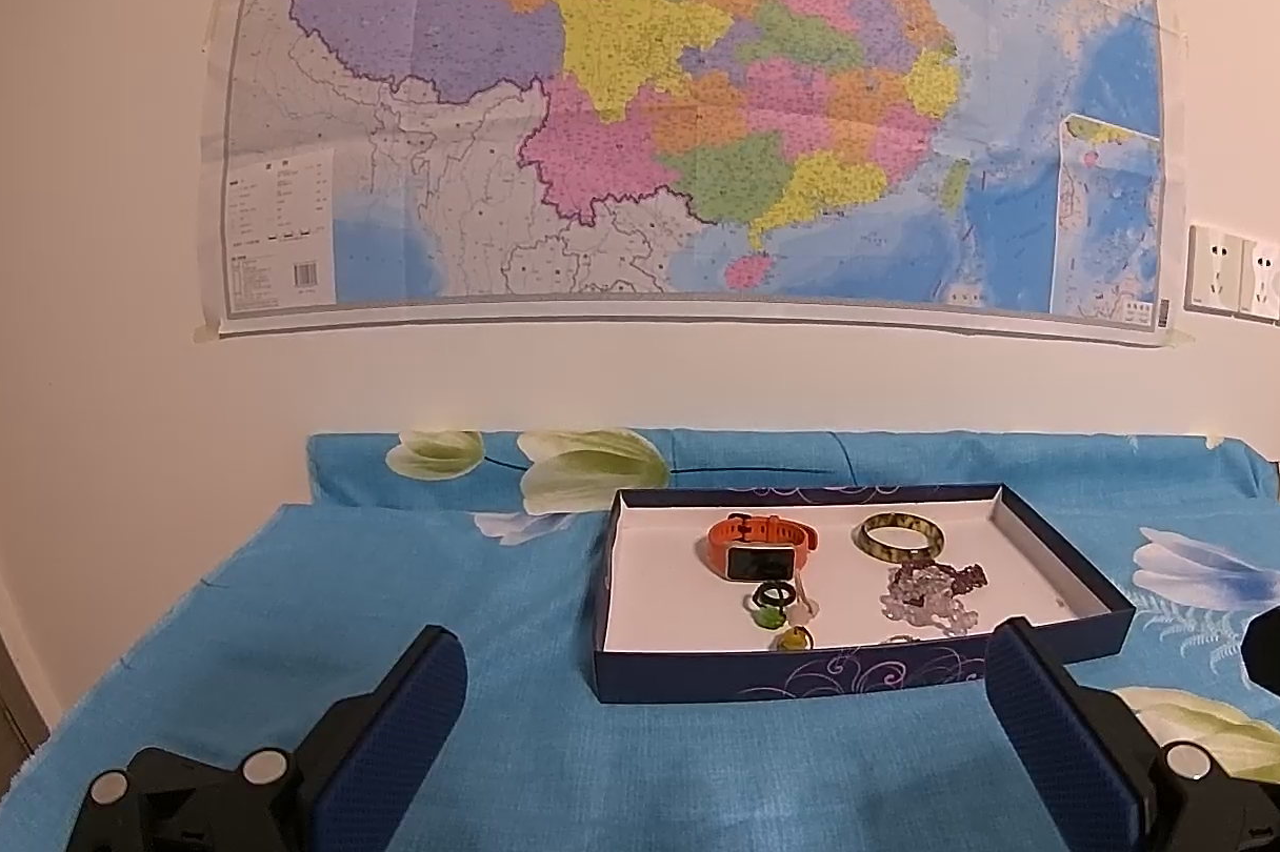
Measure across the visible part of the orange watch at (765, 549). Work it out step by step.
True size ≈ 6.3 cm
Edges: (708, 544), (808, 553)
Apparent size = √((808 − 708)² + (553 − 544)²) = 100 px
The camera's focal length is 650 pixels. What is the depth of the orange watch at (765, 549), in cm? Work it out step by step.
Distance = focal length × true size / apparent size = 650 × 6.3 / 100 = 41.0 cm
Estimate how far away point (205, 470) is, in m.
0.516
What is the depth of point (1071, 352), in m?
0.538
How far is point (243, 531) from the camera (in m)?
0.537
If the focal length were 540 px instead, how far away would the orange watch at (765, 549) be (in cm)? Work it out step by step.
Distance = focal length × true size / apparent size = 540 × 6.3 / 100 = 34.0 cm
